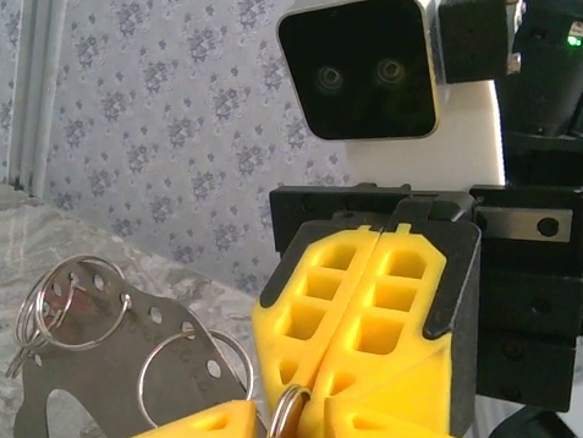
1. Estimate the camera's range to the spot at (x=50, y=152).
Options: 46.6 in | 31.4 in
31.4 in
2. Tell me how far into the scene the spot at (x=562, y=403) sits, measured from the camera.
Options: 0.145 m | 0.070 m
0.145 m
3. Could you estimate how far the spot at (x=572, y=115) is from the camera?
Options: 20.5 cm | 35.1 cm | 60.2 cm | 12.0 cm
20.5 cm
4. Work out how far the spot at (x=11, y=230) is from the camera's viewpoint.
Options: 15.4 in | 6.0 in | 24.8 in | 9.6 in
24.8 in
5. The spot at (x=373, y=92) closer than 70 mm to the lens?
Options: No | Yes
No
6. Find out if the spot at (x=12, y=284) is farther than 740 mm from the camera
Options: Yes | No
No
